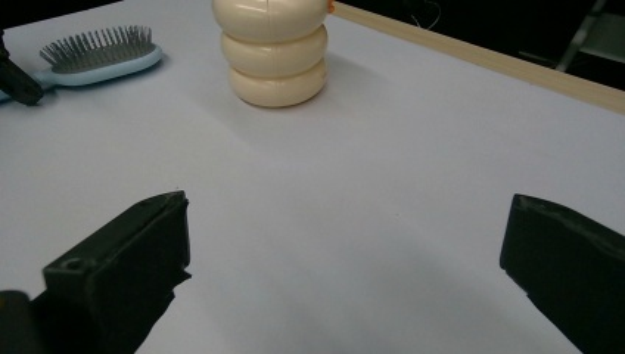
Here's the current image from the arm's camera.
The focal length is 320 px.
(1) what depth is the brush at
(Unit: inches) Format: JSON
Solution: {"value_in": 14.4}
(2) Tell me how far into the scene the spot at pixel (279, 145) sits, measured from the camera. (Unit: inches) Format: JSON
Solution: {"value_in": 11.1}
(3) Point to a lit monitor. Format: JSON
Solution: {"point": null}
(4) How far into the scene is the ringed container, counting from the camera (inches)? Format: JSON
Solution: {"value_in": 10.7}
